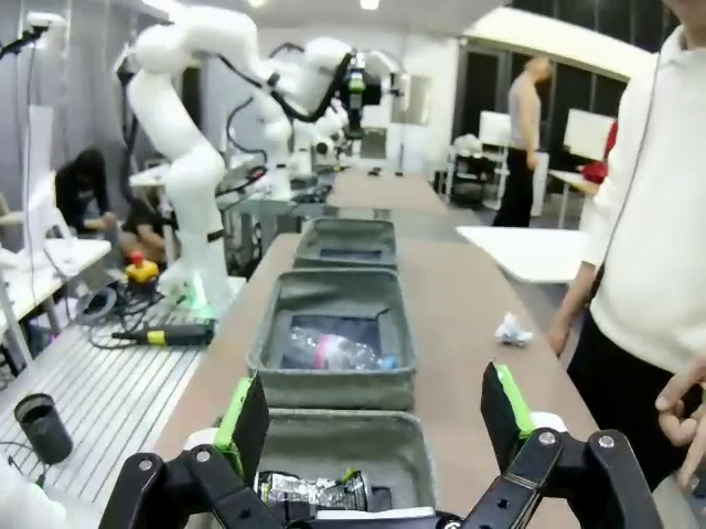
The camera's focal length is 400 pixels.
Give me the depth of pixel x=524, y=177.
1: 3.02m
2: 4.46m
1
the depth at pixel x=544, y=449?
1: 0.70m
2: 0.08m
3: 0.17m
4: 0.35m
2
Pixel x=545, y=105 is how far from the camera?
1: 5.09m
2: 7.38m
1
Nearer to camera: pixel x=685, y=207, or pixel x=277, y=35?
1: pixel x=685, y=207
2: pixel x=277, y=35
1
